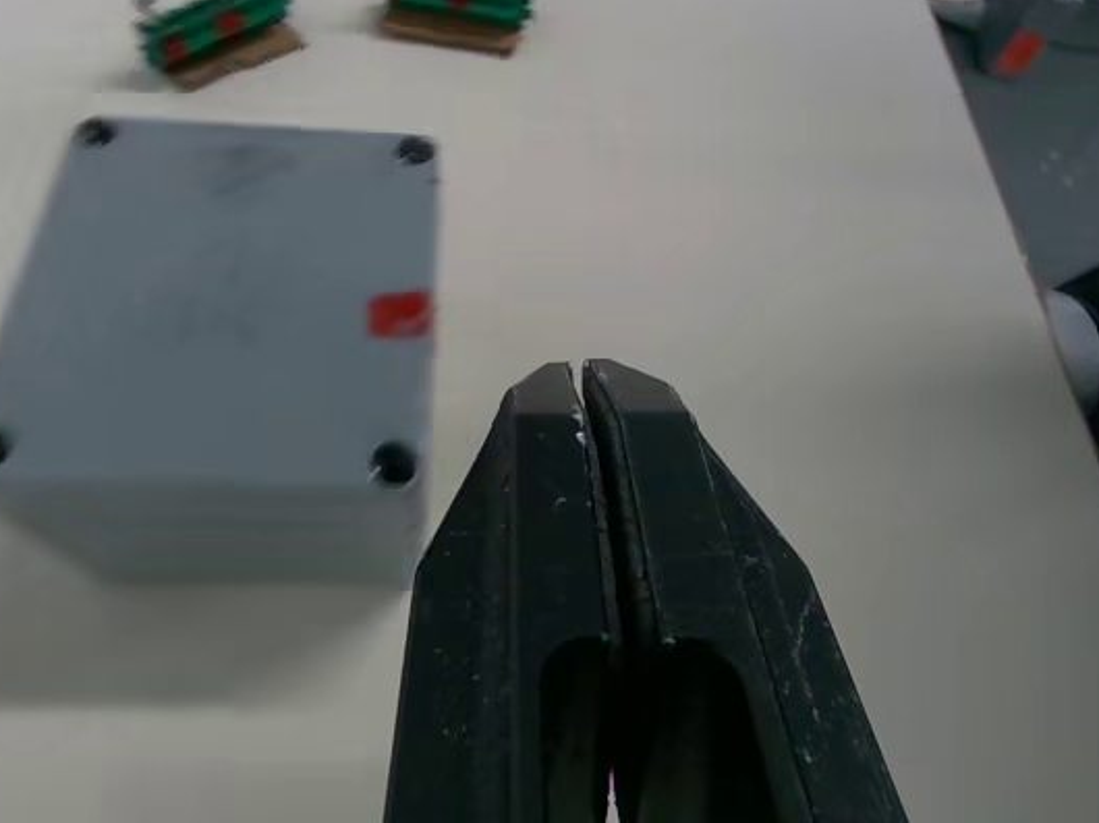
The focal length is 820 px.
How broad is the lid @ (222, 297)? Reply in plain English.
The lid @ (222, 297) is roughly 69 mm across.
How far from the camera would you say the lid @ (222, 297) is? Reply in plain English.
The z-distance from the camera to the lid @ (222, 297) is 139 mm.
